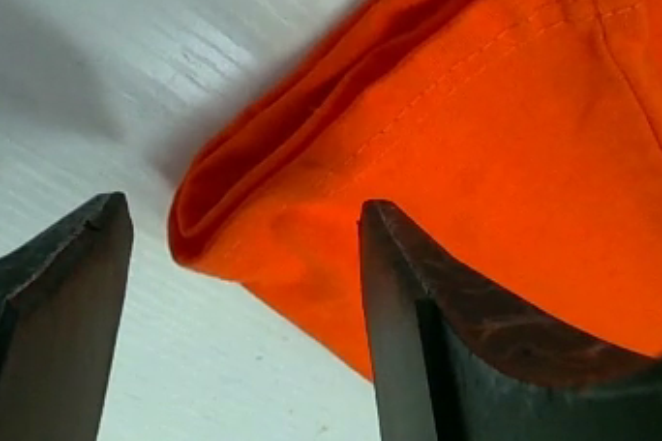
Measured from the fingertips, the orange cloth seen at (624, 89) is 3.7in away.
